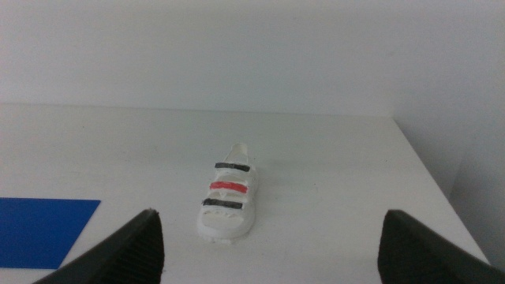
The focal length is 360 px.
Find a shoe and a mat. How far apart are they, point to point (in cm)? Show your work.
Shoe: pixel (227, 193), depth ≈ 37.3 cm
Mat: pixel (43, 229), depth ≈ 36.0 cm
Offset in the image plane ≈ 18.7 cm
Depth offset = 37.3 - 36.0 = 1.3 cm
Straight-line distance = sqrt(offset in the image plane^2 + depth offset^2) = sqrt(18.7^2 + 1.3^2) = 18.7 cm
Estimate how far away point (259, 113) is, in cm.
64.5
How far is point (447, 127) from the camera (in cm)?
64.9
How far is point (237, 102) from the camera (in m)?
0.643
